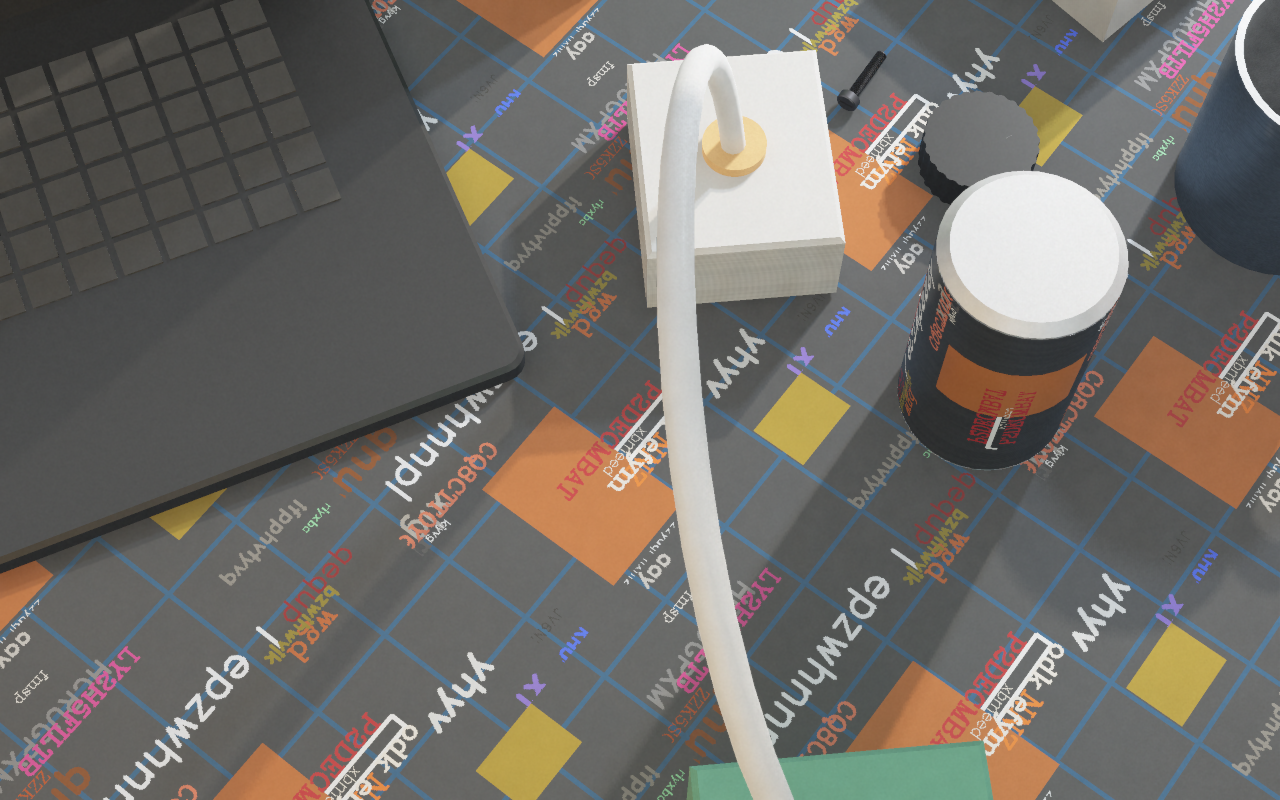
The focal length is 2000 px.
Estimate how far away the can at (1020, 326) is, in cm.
69.9
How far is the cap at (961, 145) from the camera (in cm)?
83.6
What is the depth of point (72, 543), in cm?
76.6
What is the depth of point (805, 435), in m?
0.790
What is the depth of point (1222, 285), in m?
0.818
